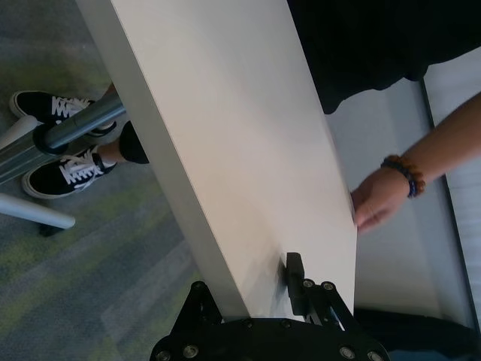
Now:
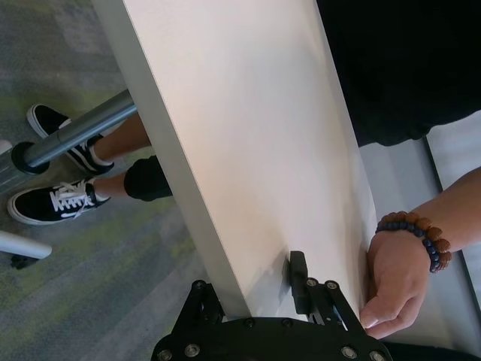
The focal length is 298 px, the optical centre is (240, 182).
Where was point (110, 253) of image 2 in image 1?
[132, 217]
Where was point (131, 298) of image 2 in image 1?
[150, 259]
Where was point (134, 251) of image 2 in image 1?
[153, 217]
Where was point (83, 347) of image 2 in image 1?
[110, 297]
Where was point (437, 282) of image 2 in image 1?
[430, 256]
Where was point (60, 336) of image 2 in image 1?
[91, 286]
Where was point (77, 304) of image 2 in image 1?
[105, 260]
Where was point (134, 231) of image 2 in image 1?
[153, 198]
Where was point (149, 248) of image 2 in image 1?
[165, 215]
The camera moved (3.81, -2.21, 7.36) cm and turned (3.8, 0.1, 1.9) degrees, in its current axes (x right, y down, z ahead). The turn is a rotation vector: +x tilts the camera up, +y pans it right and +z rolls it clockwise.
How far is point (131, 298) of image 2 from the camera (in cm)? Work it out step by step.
Same point in image 1: (150, 259)
Lens distortion: small
Corrected for the turn = (150, 259) rotated by (-3.8, -0.1, -1.9) degrees = (151, 284)
Disparity in x = 151 − 131 = 20 px
Pixels from centre = 151 − 240 = -89 px
Depth = (focal length × move right − pixels from centre × move ahead) / disparity = (298 × 3.81 − (-89) × 7.36) / 20 = (1135.38 − (-655.04)) / 20 = 1790.42 / 20 = 89.5 cm
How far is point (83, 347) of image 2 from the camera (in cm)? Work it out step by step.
Same point in image 1: (110, 297)
Lens distortion: small
Corrected for the turn = (110, 297) rotated by (-3.8, -0.1, -1.9) degrees = (110, 325)
Disparity in x = 110 − 83 = 27 px
Pixels from centre = 110 − 240 = -130 px
Depth = (focal length × move right − pixels from centre × move ahead) / disparity = (298 × 3.81 − (-130) × 7.36) / 27 = (1135.38 − (-956.8)) / 27 = 2092.18 / 27 = 77.5 cm
